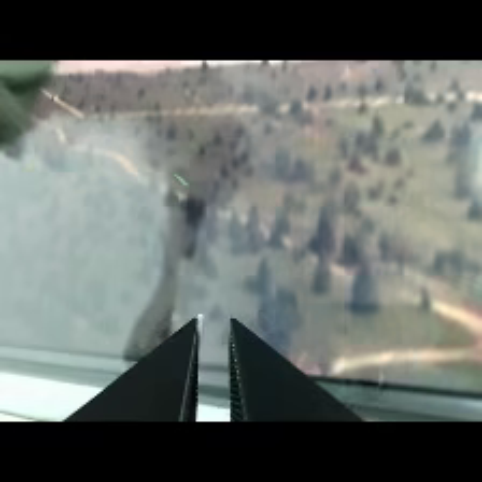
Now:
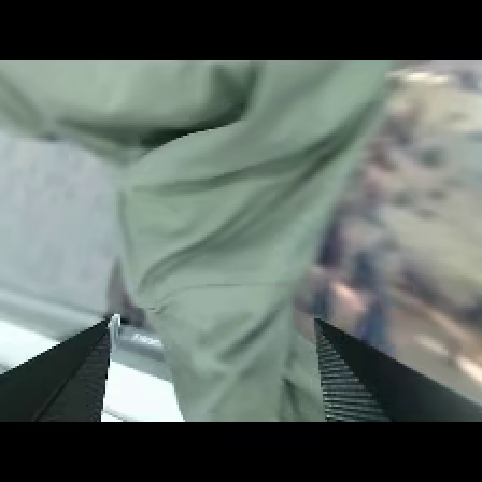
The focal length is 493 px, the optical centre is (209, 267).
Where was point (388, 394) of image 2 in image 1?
on the gripper
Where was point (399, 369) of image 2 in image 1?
on the gripper
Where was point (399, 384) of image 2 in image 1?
on the gripper
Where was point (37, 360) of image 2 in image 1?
on the gripper
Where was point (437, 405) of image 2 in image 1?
on the gripper
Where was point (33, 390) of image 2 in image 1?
on the gripper
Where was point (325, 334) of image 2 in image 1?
on the gripper
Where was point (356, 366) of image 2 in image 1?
on the gripper
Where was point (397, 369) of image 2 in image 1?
on the gripper
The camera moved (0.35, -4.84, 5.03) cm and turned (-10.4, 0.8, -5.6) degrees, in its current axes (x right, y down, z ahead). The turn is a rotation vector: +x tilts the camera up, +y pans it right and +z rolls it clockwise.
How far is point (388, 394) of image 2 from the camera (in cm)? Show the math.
In image 1: it moves with the camera, so can't triangulate
Depth by eye ≈ 13.6 cm
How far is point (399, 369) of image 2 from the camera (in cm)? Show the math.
In image 1: it moves with the camera, so can't triangulate
Depth by eye ≈ 15.1 cm
